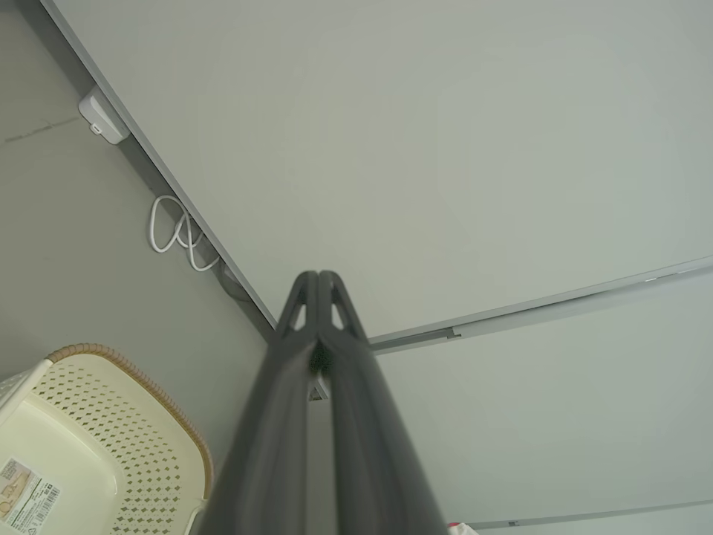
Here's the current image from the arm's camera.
How far is the spot at (269,303) from me, looking through this camera? Answer in mm. Format: JSON
Answer:
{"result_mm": 902}
Does the spot at (644,139) lie beyond 2000 mm of the camera? Format: JSON
Answer:
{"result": false}
depth from camera for the spot at (142,92)
Answer in mm. Format: JSON
Answer:
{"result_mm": 606}
Going by depth from the camera, is the spot at (486,166) the nearer one relative to the spot at (674,296)? Format: JSON
Answer:
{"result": true}
Give me the range from the camera to the spot at (639,71). Answer in mm. Format: JSON
Answer:
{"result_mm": 581}
What distance separates the spot at (674,296) from the spot at (85,181)? Answer in mm. Format: JSON
Answer:
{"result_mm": 1224}
Not the pixel distance, the real one: how far is the spot at (269,303) from the spot at (486,166)? Answer in mm. Format: JSON
Answer:
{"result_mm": 582}
